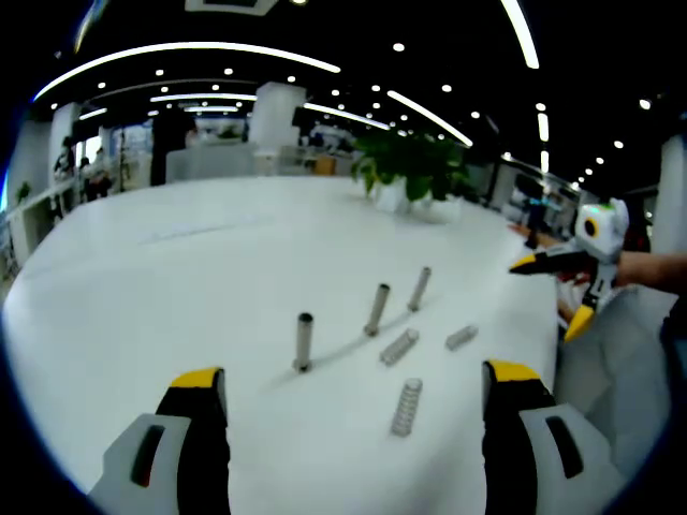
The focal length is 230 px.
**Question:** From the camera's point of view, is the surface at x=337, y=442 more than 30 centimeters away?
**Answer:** no

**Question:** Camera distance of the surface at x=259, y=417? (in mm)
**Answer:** 127 millimeters

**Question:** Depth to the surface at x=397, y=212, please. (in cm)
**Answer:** 71 centimeters

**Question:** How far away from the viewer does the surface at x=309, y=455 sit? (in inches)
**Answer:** 4 inches

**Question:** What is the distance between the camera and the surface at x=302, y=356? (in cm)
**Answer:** 17 centimeters

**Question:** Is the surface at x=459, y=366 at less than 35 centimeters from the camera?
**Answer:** yes

